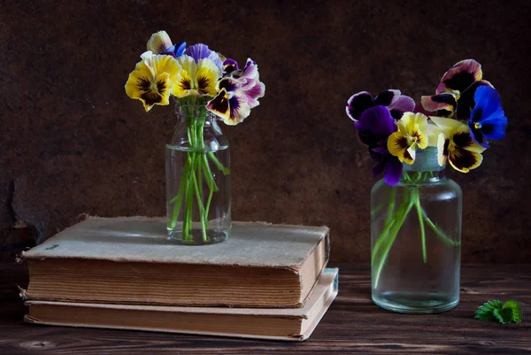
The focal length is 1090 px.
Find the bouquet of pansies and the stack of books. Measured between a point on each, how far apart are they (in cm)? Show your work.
Bouquet of pansies: at (422, 132), depth ≈ 69.9 cm
Stack of books: at (181, 279), depth ≈ 71.0 cm
Difference across the image ≈ 18.2 cm
Depth difference = 71.0 − 69.9 = 1.1 cm
Straight-line distance = √(difference across the image² + depth difference²) = √(18.2² + 1.1²) = 18.2 cm
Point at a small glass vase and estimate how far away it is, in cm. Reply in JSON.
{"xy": [417, 239], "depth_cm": 73.5}
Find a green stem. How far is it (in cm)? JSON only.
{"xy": [392, 240], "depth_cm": 74.0}
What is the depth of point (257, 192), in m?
0.892
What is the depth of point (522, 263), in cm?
88.9
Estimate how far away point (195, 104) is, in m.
0.743
